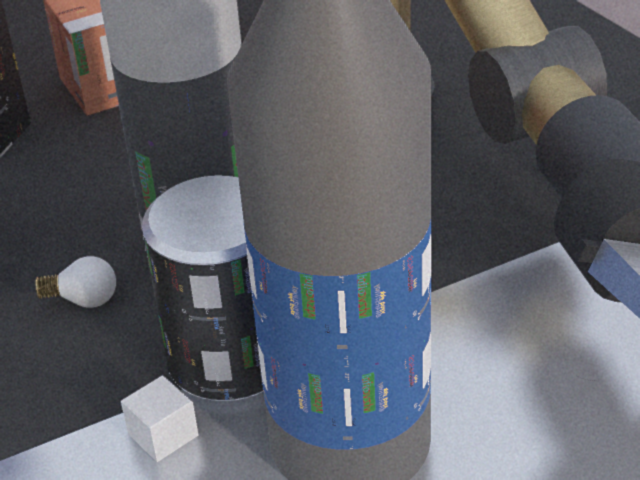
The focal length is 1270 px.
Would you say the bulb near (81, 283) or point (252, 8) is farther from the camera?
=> point (252, 8)
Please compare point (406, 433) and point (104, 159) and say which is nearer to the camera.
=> point (406, 433)
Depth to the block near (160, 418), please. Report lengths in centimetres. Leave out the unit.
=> 67.5
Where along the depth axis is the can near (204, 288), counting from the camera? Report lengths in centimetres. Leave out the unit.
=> 66.1
